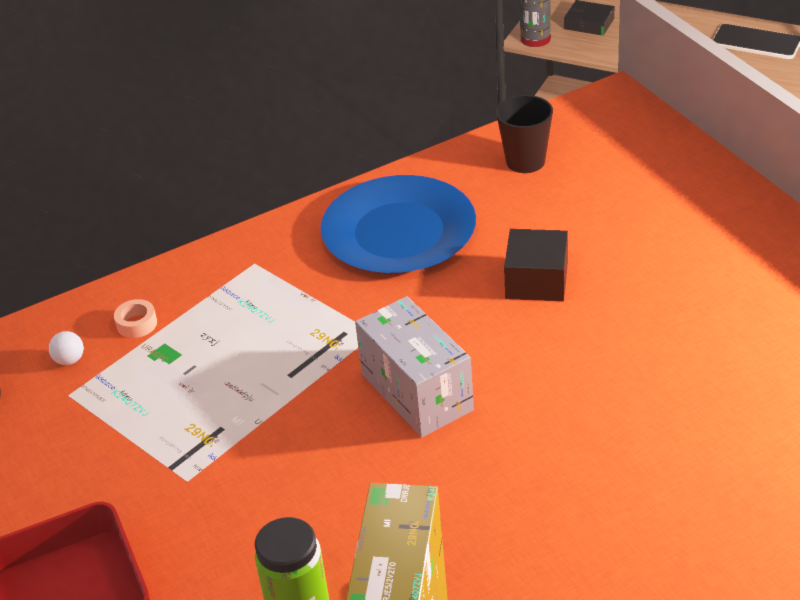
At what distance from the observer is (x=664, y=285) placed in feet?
5.850

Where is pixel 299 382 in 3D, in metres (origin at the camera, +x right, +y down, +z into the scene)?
(-0.115, 0.095, 1.705)

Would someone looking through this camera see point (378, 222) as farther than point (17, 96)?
No

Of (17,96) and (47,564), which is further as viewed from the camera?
(17,96)

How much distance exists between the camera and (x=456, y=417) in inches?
64.59

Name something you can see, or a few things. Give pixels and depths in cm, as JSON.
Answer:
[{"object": "box", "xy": [536, 264], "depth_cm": 175.0}, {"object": "ball", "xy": [66, 348], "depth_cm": 173.0}]

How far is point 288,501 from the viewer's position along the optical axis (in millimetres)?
1572

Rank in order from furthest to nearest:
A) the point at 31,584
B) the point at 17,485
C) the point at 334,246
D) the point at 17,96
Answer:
the point at 17,96, the point at 334,246, the point at 17,485, the point at 31,584

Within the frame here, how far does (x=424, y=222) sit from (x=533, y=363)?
0.291m

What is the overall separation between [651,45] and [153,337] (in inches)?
31.42

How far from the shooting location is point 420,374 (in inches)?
62.29

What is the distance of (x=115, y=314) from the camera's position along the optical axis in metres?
1.790

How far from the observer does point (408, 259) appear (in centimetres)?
184.3

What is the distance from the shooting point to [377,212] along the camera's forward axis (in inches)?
75.77

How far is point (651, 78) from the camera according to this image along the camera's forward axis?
6.812ft

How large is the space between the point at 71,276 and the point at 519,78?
119.1 cm

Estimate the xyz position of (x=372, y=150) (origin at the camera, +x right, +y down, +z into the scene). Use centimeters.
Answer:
(-6.4, -34.6, 343.7)

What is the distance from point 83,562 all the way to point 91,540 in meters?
0.029
